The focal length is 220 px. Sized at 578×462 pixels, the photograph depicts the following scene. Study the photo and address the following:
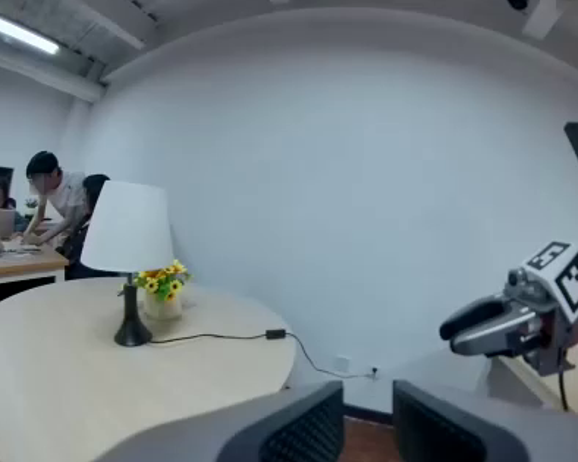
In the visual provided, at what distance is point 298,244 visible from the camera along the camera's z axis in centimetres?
120.3

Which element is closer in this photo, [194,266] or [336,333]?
[336,333]

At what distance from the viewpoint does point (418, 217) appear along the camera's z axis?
93.8 centimetres

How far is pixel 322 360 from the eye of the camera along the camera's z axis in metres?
1.114

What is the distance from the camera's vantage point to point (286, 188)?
4.109ft

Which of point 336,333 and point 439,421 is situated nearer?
point 439,421

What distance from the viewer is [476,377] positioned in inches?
28.33

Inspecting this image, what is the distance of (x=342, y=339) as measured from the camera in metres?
1.069

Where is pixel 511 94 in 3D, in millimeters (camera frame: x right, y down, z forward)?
(1077, -819, 736)

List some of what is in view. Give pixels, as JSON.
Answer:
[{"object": "lamp", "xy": [128, 232]}]

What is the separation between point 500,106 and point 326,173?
1.007 m

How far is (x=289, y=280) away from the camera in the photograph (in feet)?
3.993

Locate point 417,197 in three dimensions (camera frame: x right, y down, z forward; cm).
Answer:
(59.7, -18.4, 94.7)

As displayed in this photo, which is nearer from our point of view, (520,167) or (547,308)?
(547,308)

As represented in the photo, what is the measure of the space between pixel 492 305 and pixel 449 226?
32.81 inches

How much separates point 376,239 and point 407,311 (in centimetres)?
40.0

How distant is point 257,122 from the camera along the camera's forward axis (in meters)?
1.380

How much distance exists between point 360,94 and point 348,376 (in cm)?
157.8
